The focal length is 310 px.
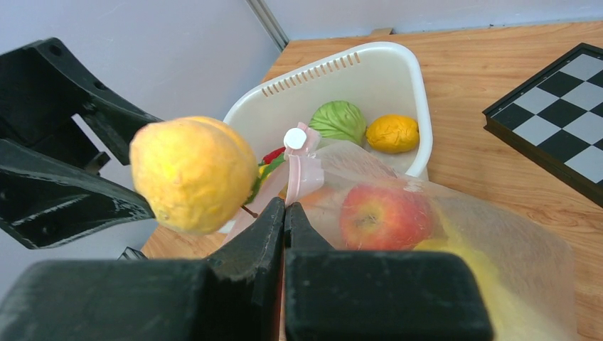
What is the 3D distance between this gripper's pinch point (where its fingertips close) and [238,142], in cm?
6.4

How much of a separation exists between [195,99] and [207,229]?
684mm

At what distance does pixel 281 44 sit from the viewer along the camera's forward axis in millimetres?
945

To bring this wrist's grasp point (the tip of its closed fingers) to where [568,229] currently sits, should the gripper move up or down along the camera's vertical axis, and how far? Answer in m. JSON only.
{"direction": "down", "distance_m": 0.051}

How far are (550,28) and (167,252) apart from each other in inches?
33.14

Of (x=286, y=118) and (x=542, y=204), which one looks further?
(x=286, y=118)

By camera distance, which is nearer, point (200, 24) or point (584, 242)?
point (584, 242)

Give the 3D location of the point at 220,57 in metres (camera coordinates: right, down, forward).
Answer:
(-0.209, -0.299, 0.820)

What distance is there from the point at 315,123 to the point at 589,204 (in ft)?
1.208

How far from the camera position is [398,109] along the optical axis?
19.71 inches

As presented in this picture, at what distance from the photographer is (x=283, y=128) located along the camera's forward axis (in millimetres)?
604

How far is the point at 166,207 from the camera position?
0.552 feet

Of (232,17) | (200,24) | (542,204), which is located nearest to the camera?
(542,204)

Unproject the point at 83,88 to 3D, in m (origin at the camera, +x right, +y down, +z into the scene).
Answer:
(-0.147, -0.055, 0.206)

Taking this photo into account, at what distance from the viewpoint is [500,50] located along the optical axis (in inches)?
20.67

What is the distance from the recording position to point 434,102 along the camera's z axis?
53.5 centimetres

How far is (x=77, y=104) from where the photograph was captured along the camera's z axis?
8.54 inches

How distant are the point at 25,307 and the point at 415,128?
486mm

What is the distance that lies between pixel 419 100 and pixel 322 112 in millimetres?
179

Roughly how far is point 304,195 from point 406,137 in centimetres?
36.8

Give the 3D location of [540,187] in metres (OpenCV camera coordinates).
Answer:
(0.307, 0.023, 0.383)

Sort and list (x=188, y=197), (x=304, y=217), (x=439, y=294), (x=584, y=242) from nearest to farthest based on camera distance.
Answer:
1. (x=439, y=294)
2. (x=304, y=217)
3. (x=188, y=197)
4. (x=584, y=242)

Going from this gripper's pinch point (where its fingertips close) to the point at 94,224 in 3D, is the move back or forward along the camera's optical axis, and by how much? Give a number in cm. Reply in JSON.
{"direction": "forward", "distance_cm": 3.5}

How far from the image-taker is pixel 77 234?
185mm

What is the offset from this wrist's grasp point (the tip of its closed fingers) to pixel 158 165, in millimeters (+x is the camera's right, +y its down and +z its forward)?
(-70, -20, 15)

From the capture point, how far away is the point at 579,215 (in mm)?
347

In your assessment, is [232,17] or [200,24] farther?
[232,17]
